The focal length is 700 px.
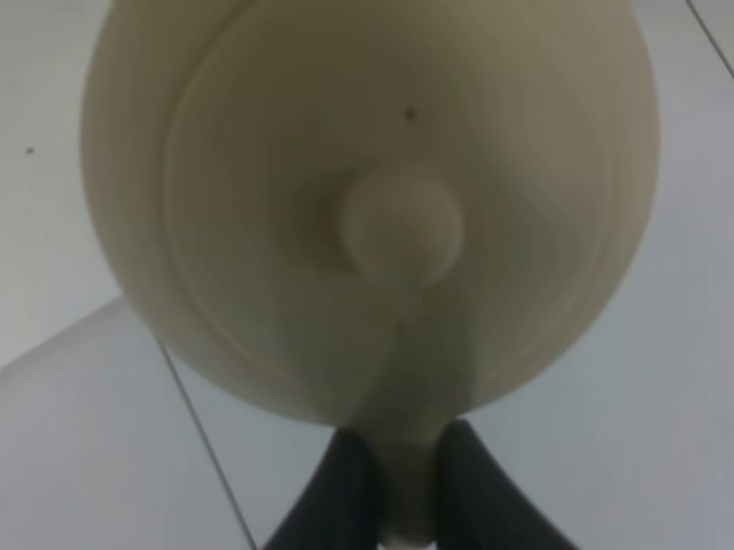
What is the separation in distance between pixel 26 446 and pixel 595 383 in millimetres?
374

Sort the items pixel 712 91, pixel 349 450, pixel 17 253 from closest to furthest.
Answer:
pixel 349 450 < pixel 17 253 < pixel 712 91

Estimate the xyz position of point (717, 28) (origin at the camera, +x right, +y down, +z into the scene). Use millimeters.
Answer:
(207, -148, 419)

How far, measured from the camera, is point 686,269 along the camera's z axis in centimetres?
42.4

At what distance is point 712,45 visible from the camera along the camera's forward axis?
41.9 centimetres

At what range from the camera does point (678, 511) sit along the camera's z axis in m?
0.422

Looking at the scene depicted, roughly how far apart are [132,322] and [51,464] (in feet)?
0.354

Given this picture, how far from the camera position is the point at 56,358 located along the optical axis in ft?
1.563

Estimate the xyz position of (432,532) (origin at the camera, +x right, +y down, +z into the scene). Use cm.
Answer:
(1.0, 4.1, 11.2)

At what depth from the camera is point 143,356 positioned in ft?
1.536

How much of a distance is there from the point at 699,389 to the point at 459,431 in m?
0.363

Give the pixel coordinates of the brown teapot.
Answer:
(367,195)

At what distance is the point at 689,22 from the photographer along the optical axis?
16.59 inches

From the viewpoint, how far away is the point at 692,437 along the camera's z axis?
1.383 feet

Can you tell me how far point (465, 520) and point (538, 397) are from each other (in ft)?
1.216

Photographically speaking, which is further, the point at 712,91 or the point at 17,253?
the point at 712,91

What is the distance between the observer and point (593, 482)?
1.412 ft
